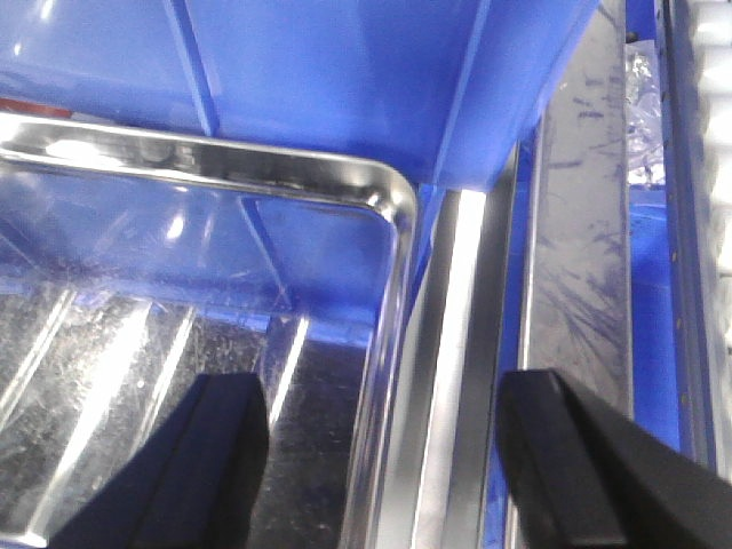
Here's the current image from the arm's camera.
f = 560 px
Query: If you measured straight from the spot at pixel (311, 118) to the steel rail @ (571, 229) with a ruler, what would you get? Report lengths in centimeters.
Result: 11.3 centimeters.
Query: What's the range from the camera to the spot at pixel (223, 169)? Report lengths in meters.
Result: 0.258 meters.
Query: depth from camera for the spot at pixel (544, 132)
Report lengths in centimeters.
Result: 24.4 centimeters.
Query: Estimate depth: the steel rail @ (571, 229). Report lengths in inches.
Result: 8.7 inches.
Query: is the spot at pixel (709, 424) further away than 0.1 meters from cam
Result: Yes.
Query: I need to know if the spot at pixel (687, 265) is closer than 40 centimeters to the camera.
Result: Yes.
